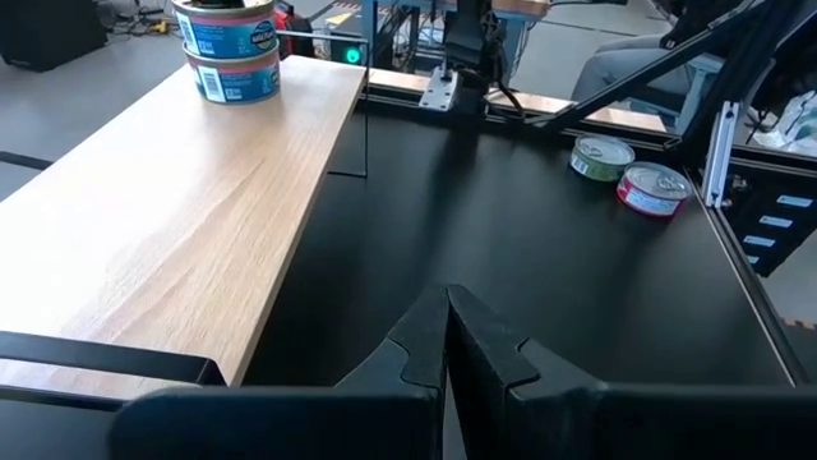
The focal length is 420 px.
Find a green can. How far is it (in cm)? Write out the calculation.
Location: (600, 156)
Edges: (572, 148), (624, 166)
Apparent size = √((624 - 572)² + (166 - 148)²) = 55 px
Actual size ≈ 7.7 cm
Depth = focal length × actual size / apparent size = 420 × 7.7 / 55 = 58.8 cm
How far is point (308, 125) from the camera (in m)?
0.371
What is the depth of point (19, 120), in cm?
212.7
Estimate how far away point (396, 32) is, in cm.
222.2
